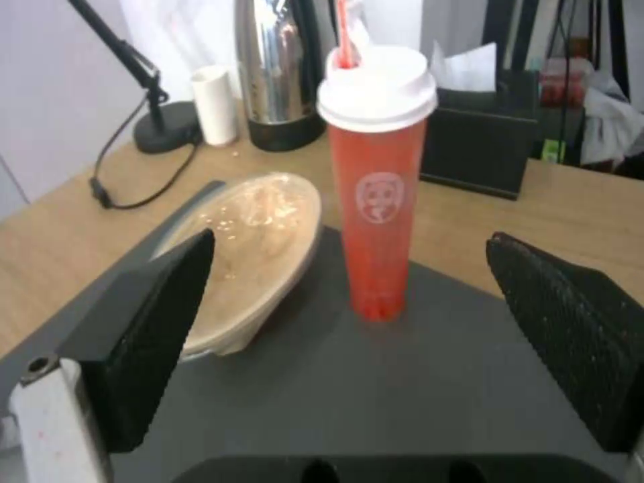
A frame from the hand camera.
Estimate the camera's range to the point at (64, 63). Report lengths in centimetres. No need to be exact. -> The camera is 85 cm from the point at (64, 63).
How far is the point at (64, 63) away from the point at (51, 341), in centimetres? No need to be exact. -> Around 76 cm.
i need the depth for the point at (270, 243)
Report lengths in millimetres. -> Roughly 391 mm from the viewpoint.
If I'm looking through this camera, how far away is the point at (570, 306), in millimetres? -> 81 mm from the camera.
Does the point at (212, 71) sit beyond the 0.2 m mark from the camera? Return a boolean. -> true
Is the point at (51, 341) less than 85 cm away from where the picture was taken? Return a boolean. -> true
